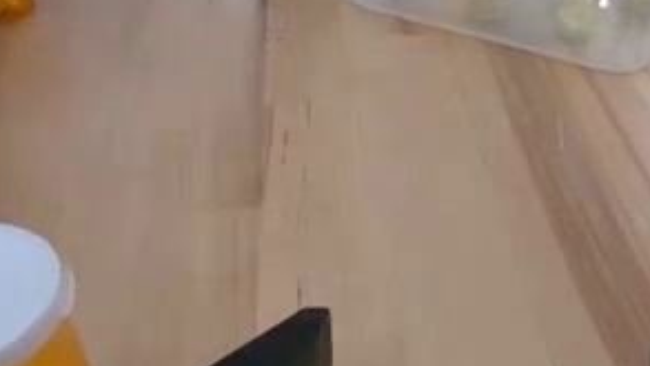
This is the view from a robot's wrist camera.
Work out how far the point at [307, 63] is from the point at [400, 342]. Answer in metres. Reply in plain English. The direct distance between the point at [307, 63] and the point at [400, 342] works out to 0.188m.
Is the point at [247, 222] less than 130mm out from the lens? No
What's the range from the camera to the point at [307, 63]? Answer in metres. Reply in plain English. The point at [307, 63] lies at roughly 0.383m from the camera.
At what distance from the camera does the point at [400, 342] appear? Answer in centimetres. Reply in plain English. The point at [400, 342] lies at roughly 23.7cm from the camera.
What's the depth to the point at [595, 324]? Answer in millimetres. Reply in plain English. From where the picture was taken, the point at [595, 324] is about 239mm away.
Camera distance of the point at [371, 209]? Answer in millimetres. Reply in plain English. The estimated depth of the point at [371, 209] from the camera is 291mm.
